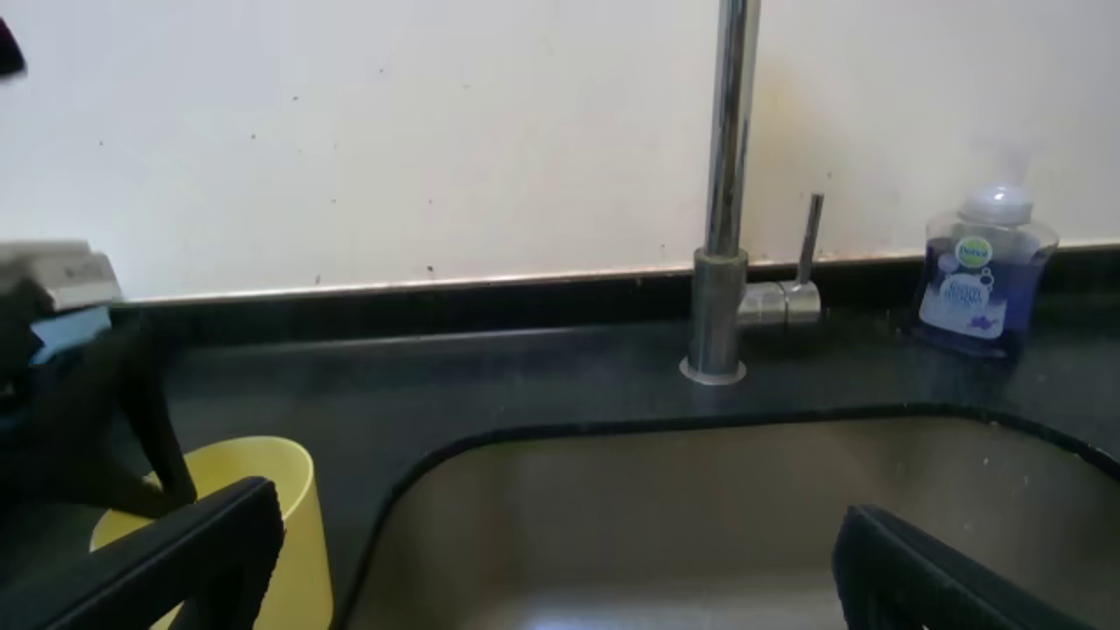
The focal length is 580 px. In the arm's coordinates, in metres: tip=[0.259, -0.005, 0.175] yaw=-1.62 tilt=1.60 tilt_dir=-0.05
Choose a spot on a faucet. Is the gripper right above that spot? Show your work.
Faucet: at (718, 209)
Spot straight below the gripper: below the picture
Offset right in the picture ≈ 0.096 m
Offset up in the picture ≈ 0.303 m
Picture right, in the arm's axes = (cos(yaw), sin(yaw)) = (cos(-1.62), sin(-1.62)) = (-0.049, -0.999)
Picture up, in the arm's axes = (-sin(yaw), cos(yaw)) = (0.999, -0.049)
Move = offset right · picture right + offset up · picture up = 0.096 · (-0.049, -0.999) + 0.303 · (0.999, -0.049) = (0.298, -0.111) m
Target = tip + move = (0.259, -0.005) + (0.298, -0.111) = (0.557, -0.116) m
Length of the move = √(0.298² + (-0.111)²) = 0.318 m
Lined up (within 0.02 m)? 0.318 ≥ 0.02, so no
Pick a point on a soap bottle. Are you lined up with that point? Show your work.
Soap bottle: at (984, 272)
Spot straight below the gripper: below the picture
Offset right in the picture ≈ 0.292 m
Offset up in the picture ≈ 0.318 m
Picture right, in the arm's axes = (cos(yaw), sin(yaw)) = (cos(-1.62), sin(-1.62)) = (-0.049, -0.999)
Picture up, in the arm's axes = (-sin(yaw), cos(yaw)) = (0.999, -0.049)
Move = offset right · picture right + offset up · picture up = 0.292 · (-0.049, -0.999) + 0.318 · (0.999, -0.049) = (0.303, -0.307) m
Target = tip + move = (0.259, -0.005) + (0.303, -0.307) = (0.562, -0.312) m
Length of the move = √(0.303² + (-0.307)²) = 0.431 m
Lined up (within 0.02 m)? 0.431 ≥ 0.02, so no
